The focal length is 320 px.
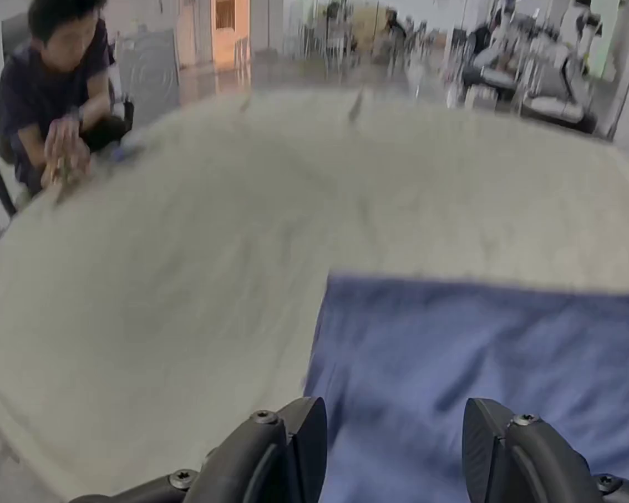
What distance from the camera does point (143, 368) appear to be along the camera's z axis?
249 mm

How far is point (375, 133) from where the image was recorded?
63.8cm

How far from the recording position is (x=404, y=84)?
388.3 cm

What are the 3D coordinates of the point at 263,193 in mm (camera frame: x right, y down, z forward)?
(-77, -83, 460)

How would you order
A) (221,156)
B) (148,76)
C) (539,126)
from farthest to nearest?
1. (148,76)
2. (539,126)
3. (221,156)

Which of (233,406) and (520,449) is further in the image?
(233,406)

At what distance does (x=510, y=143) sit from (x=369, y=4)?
6.397 metres

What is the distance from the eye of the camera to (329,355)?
24.9cm

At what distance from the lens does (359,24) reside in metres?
5.311

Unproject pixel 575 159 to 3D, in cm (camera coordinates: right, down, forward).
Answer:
(63.6, -24.8, 58.1)

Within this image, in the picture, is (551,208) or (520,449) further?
(551,208)

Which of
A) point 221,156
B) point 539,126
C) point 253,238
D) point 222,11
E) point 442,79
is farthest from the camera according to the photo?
point 222,11

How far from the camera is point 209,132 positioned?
718mm

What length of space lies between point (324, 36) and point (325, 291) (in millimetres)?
6342

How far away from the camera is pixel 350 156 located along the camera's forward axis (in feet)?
1.798

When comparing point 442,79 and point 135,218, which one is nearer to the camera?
point 135,218

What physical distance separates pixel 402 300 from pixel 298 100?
810mm

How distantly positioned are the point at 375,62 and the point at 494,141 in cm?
571.9

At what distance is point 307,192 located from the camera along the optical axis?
1.483 ft

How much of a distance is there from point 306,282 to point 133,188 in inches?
16.48

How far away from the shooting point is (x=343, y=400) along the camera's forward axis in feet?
0.716

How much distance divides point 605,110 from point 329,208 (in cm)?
412.8

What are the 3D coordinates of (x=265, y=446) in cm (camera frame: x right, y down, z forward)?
(-1.5, 4.9, 7.2)
